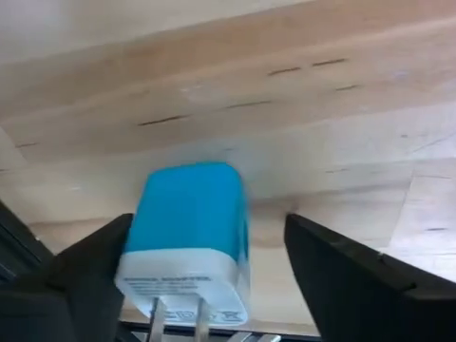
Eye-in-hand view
> what's the side-to-side gap from the fingers to the small blue-and-white plug adapter at (183, 269)
Report lengths in centimeters. Digits only. Use signs: + is right.
-1.0
